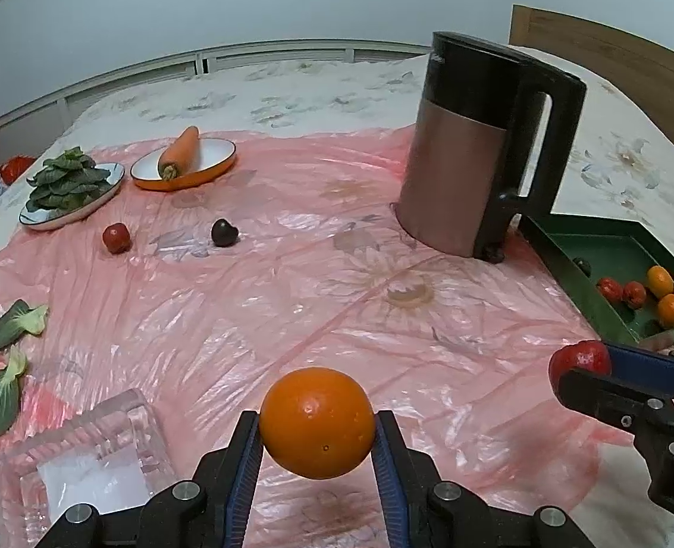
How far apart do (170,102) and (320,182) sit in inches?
28.34

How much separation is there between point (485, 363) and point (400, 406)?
81 mm

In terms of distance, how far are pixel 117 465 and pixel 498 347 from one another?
29.7 centimetres

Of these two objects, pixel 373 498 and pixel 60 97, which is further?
pixel 60 97

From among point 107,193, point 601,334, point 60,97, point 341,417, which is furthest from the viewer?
point 60,97

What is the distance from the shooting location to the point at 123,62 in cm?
146.5

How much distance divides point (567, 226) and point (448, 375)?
1.145 ft

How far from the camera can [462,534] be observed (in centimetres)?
5.7

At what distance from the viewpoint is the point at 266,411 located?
10.0 cm

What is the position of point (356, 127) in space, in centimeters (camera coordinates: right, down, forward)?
(4.0, -29.1, 68.0)

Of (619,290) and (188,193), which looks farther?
(188,193)

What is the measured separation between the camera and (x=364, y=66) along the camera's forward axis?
1277mm

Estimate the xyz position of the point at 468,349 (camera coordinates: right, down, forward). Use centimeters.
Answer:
(10.3, 5.6, 26.7)

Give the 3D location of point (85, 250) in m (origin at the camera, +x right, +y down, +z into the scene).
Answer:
(-0.287, -0.037, 0.348)

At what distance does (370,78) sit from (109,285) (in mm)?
1109

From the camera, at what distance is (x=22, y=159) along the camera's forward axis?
134.9 cm

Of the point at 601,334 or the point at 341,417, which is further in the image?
the point at 601,334

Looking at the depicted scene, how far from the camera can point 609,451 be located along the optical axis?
18.7 cm

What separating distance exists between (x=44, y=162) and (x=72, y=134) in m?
0.61

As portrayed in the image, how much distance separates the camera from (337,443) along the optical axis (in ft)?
0.31

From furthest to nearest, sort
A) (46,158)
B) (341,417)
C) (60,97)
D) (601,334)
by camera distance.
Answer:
(60,97)
(46,158)
(601,334)
(341,417)

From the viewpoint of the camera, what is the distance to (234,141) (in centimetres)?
59.6

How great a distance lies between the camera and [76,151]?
0.42 meters
